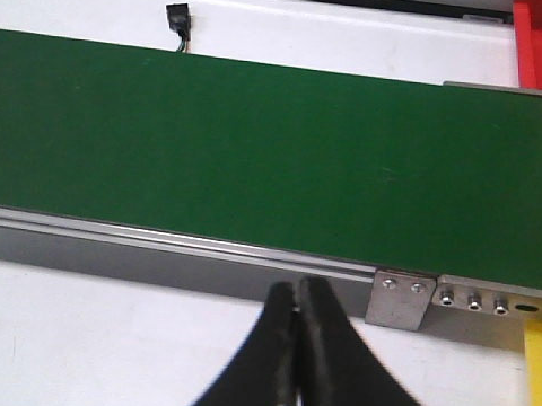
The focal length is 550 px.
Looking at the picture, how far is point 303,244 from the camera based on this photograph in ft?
1.015

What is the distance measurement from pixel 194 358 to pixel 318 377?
281mm

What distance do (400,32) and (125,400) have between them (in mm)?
387

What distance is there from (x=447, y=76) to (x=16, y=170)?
1.144 ft

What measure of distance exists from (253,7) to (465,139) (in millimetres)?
282

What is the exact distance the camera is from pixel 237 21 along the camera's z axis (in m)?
0.529

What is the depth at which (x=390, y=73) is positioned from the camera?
18.97 inches

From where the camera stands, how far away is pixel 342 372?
0.263ft

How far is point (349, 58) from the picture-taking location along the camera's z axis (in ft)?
1.626

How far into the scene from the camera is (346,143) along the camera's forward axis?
0.350 metres

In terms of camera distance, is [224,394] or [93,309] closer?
[224,394]

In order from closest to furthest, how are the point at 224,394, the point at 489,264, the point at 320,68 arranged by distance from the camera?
the point at 224,394
the point at 489,264
the point at 320,68

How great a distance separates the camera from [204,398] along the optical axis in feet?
0.246

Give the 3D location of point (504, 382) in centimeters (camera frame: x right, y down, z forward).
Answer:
(13.8, 10.6, 33.1)

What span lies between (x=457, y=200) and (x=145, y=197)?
18.4 cm

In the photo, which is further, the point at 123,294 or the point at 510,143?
the point at 123,294

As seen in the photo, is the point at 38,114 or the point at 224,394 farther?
the point at 38,114

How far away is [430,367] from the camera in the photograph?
338 millimetres

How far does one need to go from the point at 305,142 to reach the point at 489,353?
0.563 feet

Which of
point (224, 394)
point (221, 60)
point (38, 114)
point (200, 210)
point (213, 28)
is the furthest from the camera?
point (213, 28)

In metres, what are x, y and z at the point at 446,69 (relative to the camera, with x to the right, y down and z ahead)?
(0.156, -0.119, 0.483)

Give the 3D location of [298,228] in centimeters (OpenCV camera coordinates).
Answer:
(1.6, 1.4, 31.5)

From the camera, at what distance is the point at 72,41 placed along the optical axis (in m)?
0.412
